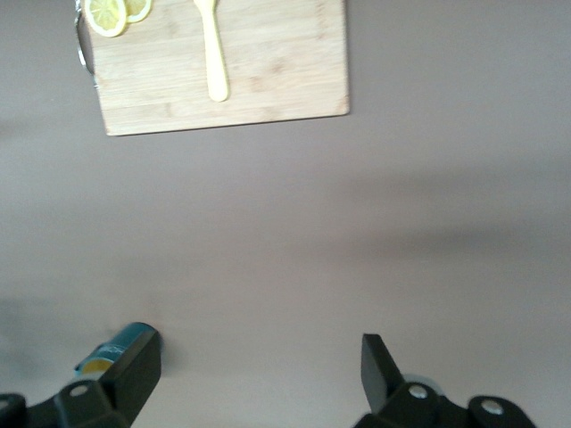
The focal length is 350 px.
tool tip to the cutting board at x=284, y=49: 0.364 m
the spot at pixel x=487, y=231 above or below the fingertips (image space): above
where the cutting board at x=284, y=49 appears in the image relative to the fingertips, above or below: above
